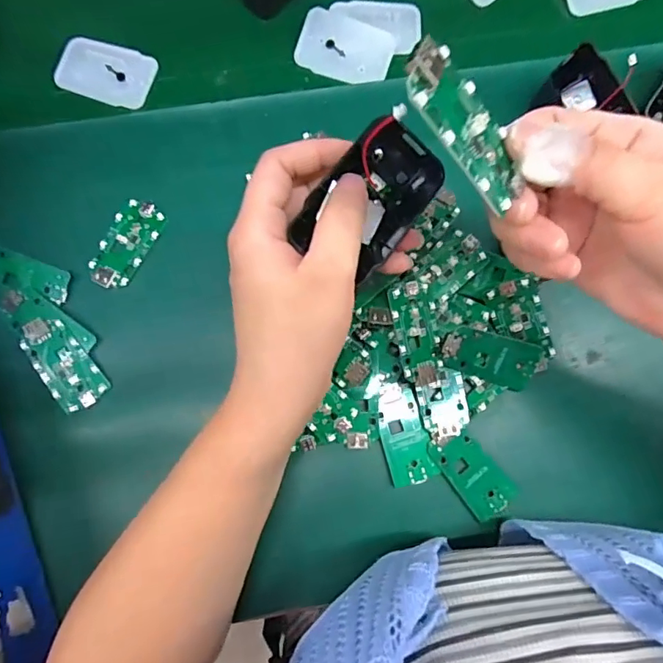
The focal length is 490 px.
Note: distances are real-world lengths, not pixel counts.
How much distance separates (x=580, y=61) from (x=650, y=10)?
0.377 feet

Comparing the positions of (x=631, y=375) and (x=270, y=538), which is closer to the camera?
(x=270, y=538)

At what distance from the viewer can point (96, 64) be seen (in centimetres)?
36.3

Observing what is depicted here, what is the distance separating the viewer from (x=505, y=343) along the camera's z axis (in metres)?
0.317

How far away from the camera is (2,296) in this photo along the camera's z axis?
32.5 cm

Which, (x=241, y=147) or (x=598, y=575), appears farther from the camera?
(x=241, y=147)

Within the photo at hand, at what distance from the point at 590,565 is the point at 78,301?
1.096ft

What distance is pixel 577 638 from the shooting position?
20.5 centimetres

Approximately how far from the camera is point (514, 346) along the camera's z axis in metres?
0.317

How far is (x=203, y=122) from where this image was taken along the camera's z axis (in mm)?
351

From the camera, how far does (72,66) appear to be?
0.363 m

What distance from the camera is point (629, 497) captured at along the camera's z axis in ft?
1.136

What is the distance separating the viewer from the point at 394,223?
23.3 centimetres

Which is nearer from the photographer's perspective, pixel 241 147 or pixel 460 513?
pixel 460 513

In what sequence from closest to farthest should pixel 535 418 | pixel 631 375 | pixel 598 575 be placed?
pixel 598 575, pixel 631 375, pixel 535 418

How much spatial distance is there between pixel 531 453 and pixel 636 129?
0.852 ft

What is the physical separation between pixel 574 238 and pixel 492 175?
0.205ft

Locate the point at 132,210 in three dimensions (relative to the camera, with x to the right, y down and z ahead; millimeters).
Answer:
(-137, -83, 340)

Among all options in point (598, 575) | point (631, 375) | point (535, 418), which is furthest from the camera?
point (535, 418)

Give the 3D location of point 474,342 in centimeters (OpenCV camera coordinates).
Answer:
(9.3, 0.7, 32.1)

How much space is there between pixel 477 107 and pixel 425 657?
0.223 meters

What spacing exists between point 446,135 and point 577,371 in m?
0.263

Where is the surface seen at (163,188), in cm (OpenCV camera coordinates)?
(-11.7, -10.0, 34.4)
